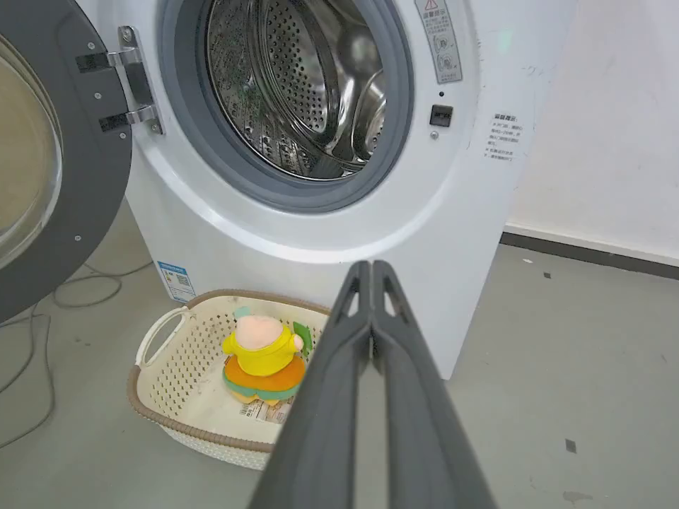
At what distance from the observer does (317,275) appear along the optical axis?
572mm

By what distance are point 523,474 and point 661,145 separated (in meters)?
0.75

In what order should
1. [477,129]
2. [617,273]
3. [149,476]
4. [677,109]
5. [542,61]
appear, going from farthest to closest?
[617,273]
[677,109]
[149,476]
[477,129]
[542,61]

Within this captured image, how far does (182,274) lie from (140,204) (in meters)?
0.16

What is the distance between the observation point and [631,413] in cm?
58.5

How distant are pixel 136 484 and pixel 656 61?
1.20 m

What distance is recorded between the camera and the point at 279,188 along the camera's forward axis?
54.5 cm

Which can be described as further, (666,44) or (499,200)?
(666,44)

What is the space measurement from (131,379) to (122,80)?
1.329 feet

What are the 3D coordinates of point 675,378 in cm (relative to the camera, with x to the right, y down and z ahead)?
(68.0, 25.3, 63.3)

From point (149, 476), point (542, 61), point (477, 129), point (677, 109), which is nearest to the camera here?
point (542, 61)

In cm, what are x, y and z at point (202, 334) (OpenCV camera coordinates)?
(-24.5, 14.4, 64.0)

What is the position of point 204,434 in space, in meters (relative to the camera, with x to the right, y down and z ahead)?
(-0.162, 0.216, 0.424)

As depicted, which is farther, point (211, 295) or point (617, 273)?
point (617, 273)

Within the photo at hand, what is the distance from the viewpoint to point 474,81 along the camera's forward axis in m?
0.34

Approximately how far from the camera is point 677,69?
2.019 ft

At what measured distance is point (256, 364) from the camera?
1.896 ft

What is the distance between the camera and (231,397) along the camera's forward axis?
24.98 inches

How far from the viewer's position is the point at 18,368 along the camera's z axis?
0.70 m

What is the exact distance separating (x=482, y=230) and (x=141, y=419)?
25.03 inches

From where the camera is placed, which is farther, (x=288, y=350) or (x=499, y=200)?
(x=288, y=350)

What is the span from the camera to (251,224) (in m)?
0.58

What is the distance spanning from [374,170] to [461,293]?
0.704 feet
